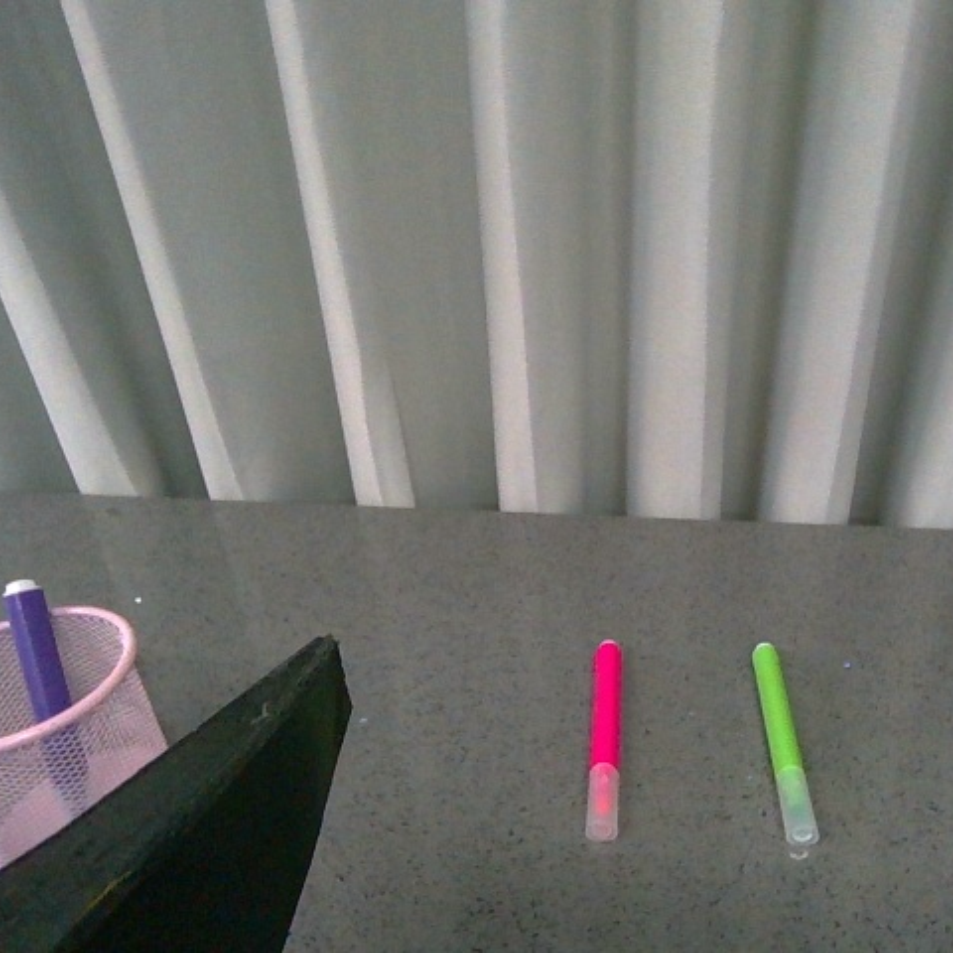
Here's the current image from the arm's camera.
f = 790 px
If the pink pen at (604,723) is nudged a bit to the right in the camera view, does the horizontal gap between it and the green marker at (781,735) shrink?
Yes
If the arms must not cross, with one working from the image's left and the other from its right, which object goes to the left arm, the green marker at (781,735) or the pink pen at (604,723)?
The pink pen
